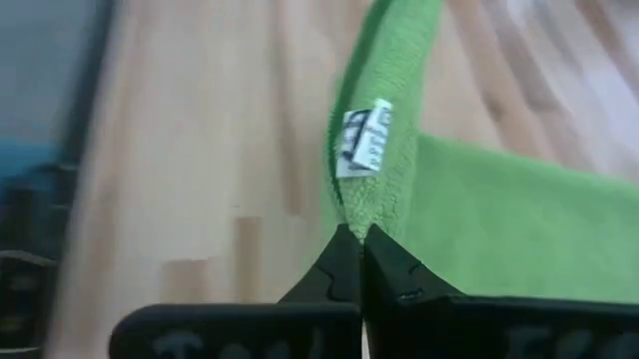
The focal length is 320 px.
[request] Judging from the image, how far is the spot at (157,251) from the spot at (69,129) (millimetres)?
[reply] Just about 114 millimetres.
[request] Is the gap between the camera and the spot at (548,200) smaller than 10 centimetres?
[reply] No.
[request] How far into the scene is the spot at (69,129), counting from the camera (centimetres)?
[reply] I'd estimate 22.7 centimetres.
